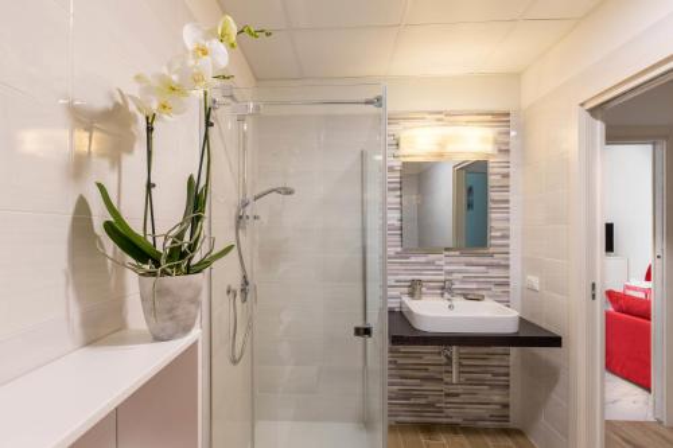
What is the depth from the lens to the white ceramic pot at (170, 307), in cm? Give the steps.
Opposite edges: (170, 276), (170, 340)
Real size across the view ≈ 13.4 cm
Size in pixels = 340 − 276 = 64 px
Focal length ≈ 360 px
Distance = focal length × real size ÷ size in pixels = 360 × 13.4 ÷ 64 = 75.4 cm
